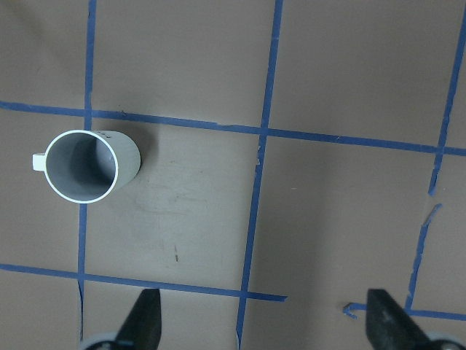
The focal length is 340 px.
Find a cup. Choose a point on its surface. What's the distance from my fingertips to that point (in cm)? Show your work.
Where the fingertips would meet: at (261, 297), depth ≈ 16.0 cm
Cup: at (86, 164), depth ≈ 46.1 cm
Ahead = object depth - fingertip depth = 46.1 - 16.0 = 30.1 cm
Right of the fingertips ≈ -21.5 cm
Down from the fingertips ≈ -7.4 cm
Distance = √(ahead² + right² + down²) = √(30.1² + (-21.5)² + (-7.4)²) = 37.7 cm
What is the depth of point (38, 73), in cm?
45.4
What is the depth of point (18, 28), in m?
0.445
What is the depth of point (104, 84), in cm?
45.5
